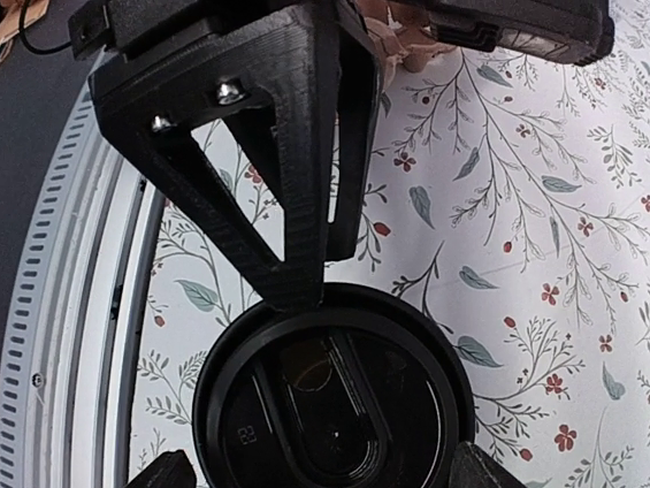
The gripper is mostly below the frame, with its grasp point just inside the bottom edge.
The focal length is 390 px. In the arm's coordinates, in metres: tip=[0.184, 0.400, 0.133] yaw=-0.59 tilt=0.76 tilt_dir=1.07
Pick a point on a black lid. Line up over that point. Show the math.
Black lid: pixel (333, 409)
Going straight down, the gripper lands at: (321, 465)
Offset right in the image ≈ 0.003 m
Offset up in the image ≈ 0.017 m
Image right, in the arm's axes = (cos(yaw), sin(yaw)) = (cos(-0.59), sin(-0.59)) = (0.831, -0.556)
Image up, in the arm's axes = (-sin(yaw), cos(yaw)) = (0.556, 0.831)
Move = offset right × image right + offset up × image up = 0.003 × (0.831, -0.556) + 0.017 × (0.556, 0.831) = (0.012, 0.012) m
Goal = tip + move = (0.184, 0.400) + (0.012, 0.012) = (0.196, 0.412) m
Length of the move = √(0.012² + 0.012²) = 0.017 m
Lined up before the move (within 0.02 m)? 0.017 < 0.02, so yes
